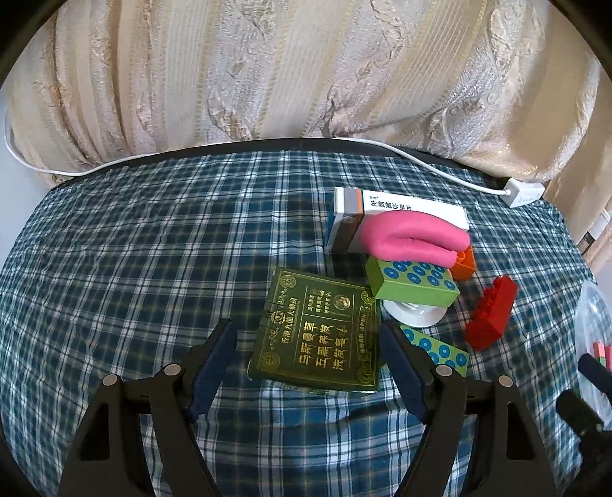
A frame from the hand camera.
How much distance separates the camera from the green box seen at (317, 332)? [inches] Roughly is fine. 5 in
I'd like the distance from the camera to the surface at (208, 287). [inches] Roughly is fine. 7 in
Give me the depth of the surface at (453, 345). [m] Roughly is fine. 0.14 m
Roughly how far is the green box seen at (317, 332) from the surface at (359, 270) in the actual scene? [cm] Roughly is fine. 8 cm
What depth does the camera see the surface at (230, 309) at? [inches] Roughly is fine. 6 in
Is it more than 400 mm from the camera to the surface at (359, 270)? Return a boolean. False
